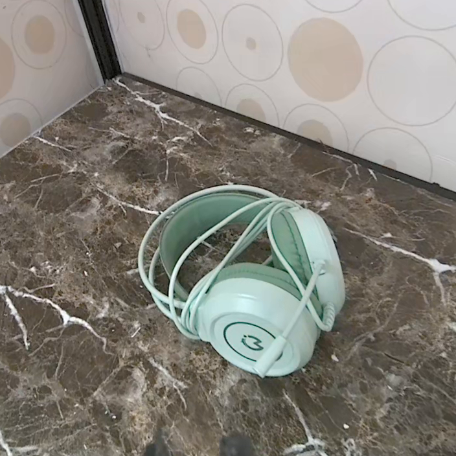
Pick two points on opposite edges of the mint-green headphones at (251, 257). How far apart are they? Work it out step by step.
True span ≈ 14.9 cm
Edge pixels: (204, 340), (286, 199)
Apparent span = √((286 - 204)² + (340 - 199)²) = 163 px
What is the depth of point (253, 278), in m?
0.354
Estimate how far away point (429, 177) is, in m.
0.555
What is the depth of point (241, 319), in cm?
35.3
